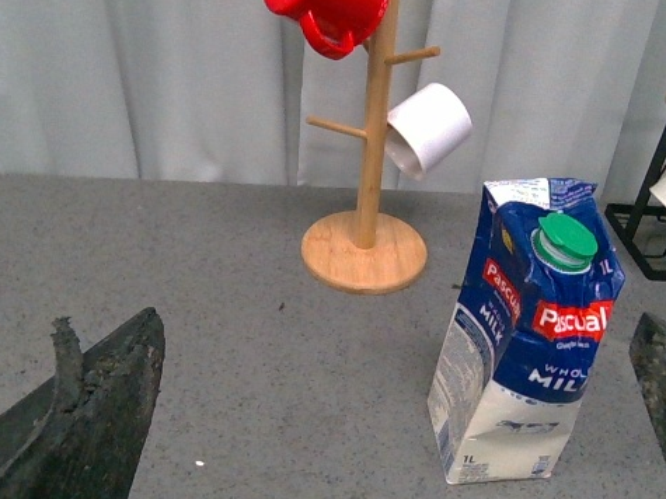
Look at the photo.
**depth of the point at (271, 428)**
0.413 m.

**What depth does the camera see the point at (55, 89) at?**
0.630 m.

**The point at (341, 470): less than 0.2 m from camera? Reply YES or NO.**
NO.

**Is it the point at (49, 317) or the point at (526, 107) that's closer to the camera?**
The point at (49, 317).

